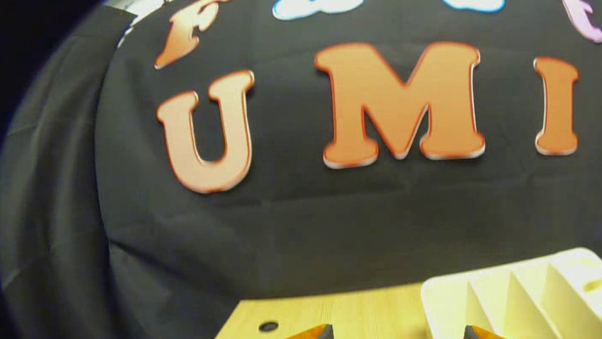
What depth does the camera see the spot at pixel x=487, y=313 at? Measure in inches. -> 9.9 inches
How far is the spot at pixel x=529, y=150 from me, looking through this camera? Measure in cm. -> 49.6 centimetres
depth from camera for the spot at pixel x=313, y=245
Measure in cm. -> 65.8 centimetres
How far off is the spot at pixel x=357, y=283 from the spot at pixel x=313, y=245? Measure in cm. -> 17.4 centimetres
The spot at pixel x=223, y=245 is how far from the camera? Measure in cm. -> 70.4 centimetres
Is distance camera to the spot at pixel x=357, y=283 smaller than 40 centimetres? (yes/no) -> No
